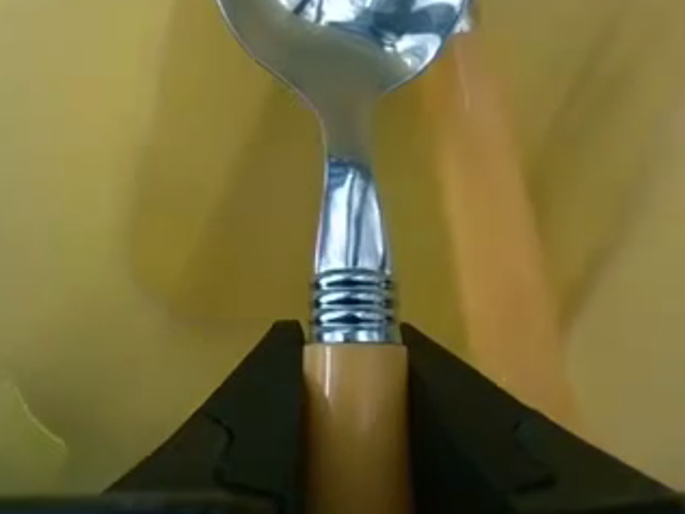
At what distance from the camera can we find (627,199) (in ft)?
0.53

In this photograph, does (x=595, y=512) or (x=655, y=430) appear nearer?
(x=595, y=512)

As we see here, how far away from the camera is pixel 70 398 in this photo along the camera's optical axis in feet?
0.57

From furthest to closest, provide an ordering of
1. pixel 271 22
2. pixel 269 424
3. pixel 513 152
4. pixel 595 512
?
pixel 513 152 → pixel 271 22 → pixel 269 424 → pixel 595 512

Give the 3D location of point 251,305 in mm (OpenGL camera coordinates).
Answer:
(-23, -12, -170)

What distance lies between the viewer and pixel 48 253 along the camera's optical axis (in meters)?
0.16

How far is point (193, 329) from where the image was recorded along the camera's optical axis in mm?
172

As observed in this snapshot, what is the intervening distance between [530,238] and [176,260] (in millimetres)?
82

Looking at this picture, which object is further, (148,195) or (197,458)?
(148,195)

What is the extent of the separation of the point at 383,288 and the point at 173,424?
4.29 inches

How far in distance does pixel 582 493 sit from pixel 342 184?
0.156ft

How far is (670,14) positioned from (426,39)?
0.233ft

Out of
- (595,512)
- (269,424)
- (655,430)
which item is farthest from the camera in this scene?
(655,430)

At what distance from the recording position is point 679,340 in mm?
177

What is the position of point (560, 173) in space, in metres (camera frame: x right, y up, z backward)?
(0.047, 0.018, -0.158)

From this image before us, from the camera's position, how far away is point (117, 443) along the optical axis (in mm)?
166

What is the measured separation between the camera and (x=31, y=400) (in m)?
0.17

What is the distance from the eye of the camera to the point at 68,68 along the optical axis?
5.70 inches

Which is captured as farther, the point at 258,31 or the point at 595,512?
the point at 258,31

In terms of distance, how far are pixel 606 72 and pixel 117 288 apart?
12.0 centimetres

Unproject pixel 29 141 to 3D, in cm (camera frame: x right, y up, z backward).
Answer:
(-7.1, 2.6, -15.1)

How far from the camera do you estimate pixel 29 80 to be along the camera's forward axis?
0.478 feet

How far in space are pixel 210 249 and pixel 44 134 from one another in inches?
1.80
